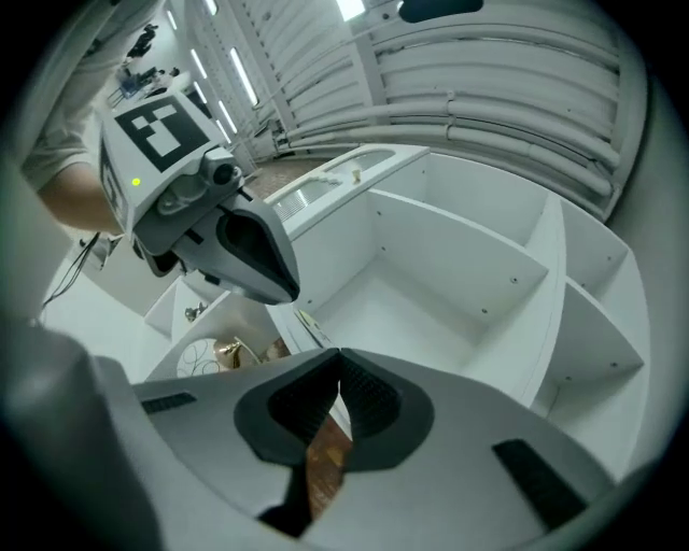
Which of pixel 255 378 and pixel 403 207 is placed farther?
pixel 403 207

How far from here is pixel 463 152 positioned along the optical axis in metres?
0.75

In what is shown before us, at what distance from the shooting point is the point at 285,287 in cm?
13.2

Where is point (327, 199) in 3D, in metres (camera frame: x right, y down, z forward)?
(-0.033, -0.156, 0.344)

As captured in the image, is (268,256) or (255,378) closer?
(255,378)

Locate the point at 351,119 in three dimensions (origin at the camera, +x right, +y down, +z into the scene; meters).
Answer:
(0.079, -1.357, 1.161)

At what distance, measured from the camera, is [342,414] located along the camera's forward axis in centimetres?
12.2

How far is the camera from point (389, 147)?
1.657ft

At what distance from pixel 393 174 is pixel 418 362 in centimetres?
47.6

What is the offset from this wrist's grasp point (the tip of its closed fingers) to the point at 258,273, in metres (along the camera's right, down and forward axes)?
(-0.057, -0.050, 0.010)

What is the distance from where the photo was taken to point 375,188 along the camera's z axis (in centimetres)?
37.9

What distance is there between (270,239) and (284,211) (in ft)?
1.00

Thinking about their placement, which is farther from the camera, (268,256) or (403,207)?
(403,207)

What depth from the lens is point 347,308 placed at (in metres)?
0.46

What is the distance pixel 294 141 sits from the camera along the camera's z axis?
2072mm

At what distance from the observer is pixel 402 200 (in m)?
0.30

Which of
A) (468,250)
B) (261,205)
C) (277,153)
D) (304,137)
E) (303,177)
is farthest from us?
(277,153)

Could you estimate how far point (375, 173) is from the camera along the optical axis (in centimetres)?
37.1

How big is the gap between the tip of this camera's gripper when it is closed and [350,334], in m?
0.33

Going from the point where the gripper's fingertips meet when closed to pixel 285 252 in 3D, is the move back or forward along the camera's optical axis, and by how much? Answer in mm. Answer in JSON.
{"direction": "forward", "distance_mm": 37}

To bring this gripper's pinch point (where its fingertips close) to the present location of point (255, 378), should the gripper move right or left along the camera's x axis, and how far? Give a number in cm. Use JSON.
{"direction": "left", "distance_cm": 3.0}

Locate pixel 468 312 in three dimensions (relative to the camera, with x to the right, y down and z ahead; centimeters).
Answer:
(31.7, 10.8, 34.2)

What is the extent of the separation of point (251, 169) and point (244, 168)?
0.43 meters

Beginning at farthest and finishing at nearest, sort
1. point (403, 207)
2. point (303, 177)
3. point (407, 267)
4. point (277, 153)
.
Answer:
point (277, 153)
point (303, 177)
point (407, 267)
point (403, 207)

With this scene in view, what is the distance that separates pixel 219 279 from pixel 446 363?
431mm

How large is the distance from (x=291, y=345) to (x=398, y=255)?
36.7 cm

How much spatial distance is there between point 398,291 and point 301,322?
324mm
